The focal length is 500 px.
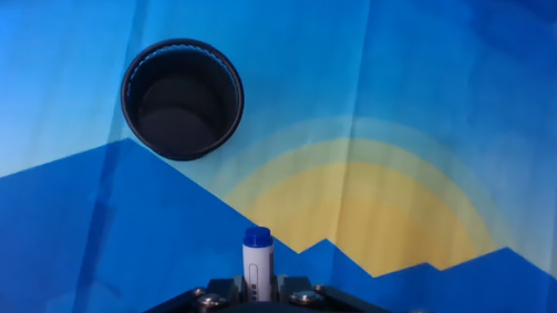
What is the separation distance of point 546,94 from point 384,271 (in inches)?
10.12

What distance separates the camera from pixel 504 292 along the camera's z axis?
1.663 ft

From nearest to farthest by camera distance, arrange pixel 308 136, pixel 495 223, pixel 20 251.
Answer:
pixel 20 251, pixel 308 136, pixel 495 223

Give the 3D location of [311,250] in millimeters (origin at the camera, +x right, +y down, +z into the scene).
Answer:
(31, 88, 471)

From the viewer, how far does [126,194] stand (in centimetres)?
44.2

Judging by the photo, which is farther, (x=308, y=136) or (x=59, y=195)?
(x=308, y=136)

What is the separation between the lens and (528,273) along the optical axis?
51.4 cm

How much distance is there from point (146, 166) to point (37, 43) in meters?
0.14

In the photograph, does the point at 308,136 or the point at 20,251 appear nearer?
the point at 20,251

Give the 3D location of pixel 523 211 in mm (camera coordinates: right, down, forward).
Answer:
(249, 56, 519)

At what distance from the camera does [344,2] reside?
499 mm

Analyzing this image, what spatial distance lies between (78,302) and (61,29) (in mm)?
239

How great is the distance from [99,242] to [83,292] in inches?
1.69

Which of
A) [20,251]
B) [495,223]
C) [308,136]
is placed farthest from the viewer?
[495,223]

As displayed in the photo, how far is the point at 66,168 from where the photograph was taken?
43.4 centimetres

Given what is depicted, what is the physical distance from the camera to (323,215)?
47.7 cm

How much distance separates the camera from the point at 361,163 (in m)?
0.49

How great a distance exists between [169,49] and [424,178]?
27.9 centimetres

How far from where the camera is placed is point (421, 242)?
49.4 cm

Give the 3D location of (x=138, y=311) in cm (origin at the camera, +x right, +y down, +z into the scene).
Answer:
(-12.1, 13.4, 43.5)

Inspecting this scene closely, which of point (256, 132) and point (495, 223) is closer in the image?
point (256, 132)

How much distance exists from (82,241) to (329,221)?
0.730 feet

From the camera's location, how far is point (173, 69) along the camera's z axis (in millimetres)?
435
